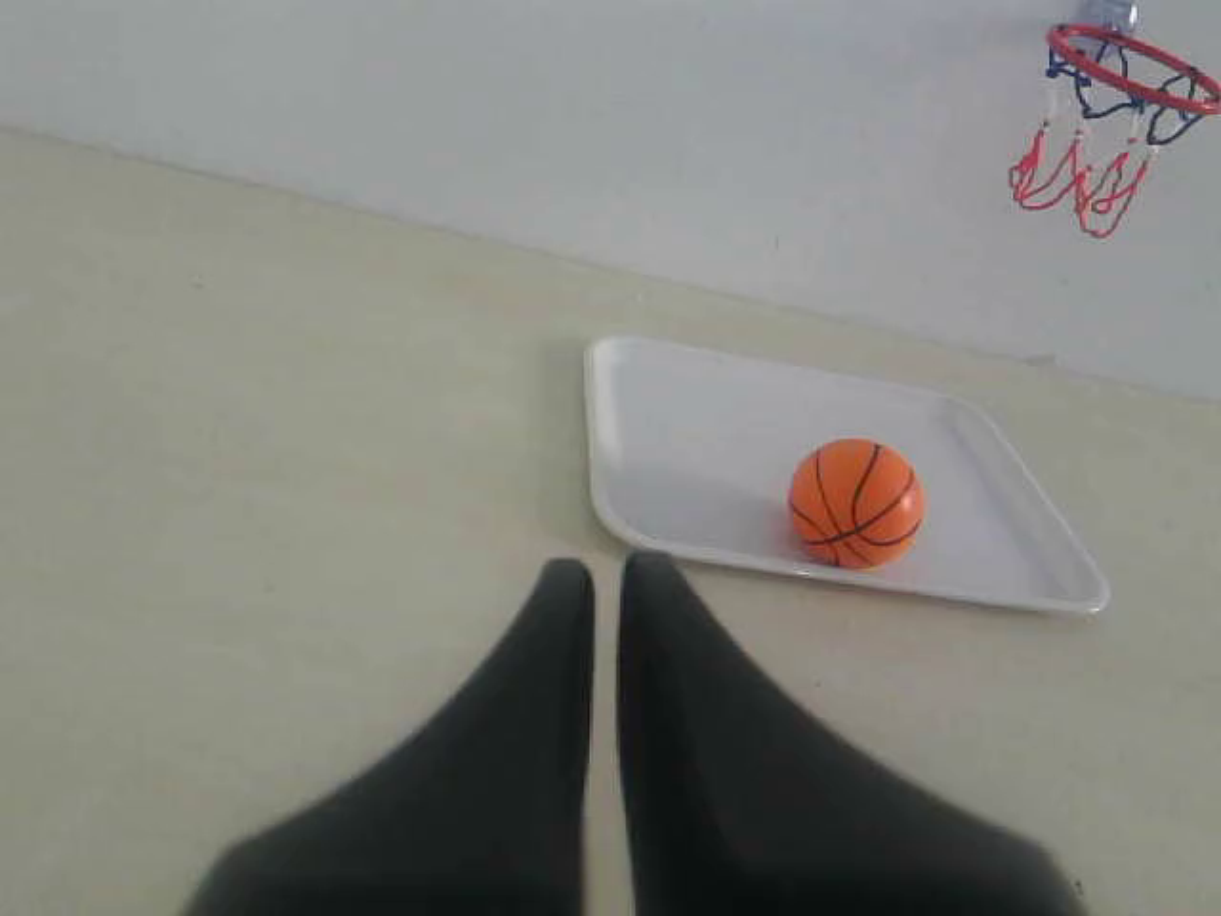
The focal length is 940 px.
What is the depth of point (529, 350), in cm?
55.3
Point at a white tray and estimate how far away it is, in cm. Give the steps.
Pixel: (697, 430)
Endpoints: (586, 436), (1061, 515)
Size in pixels = √((1061 − 586)² + (515 − 436)²) = 482 px
Physical size ≈ 26.2 cm
Depth = focal length × physical size / size in pixels = 940 × 26.2 / 482 = 51.1 cm
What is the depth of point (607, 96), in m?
0.613
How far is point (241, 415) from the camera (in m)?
0.439
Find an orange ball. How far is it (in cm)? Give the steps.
Pixel: (857, 500)
Endpoints: (788, 504), (924, 504)
Size in pixels = 924 − 788 = 136 px
Physical size ≈ 5.9 cm
Depth = focal length × physical size / size in pixels = 940 × 5.9 / 136 = 40.8 cm
